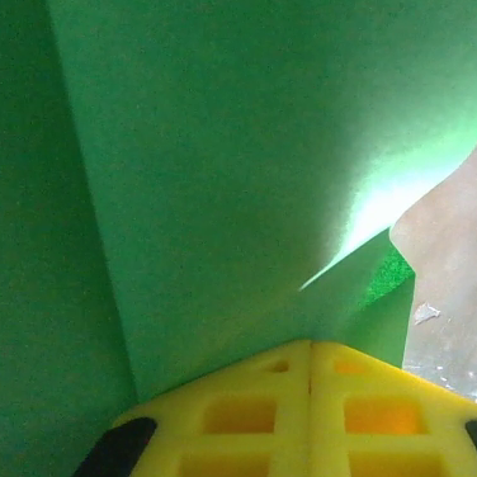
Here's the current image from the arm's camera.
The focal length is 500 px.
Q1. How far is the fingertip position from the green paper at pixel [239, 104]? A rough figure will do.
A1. The fingertips are 0.06 m from the green paper at pixel [239, 104].

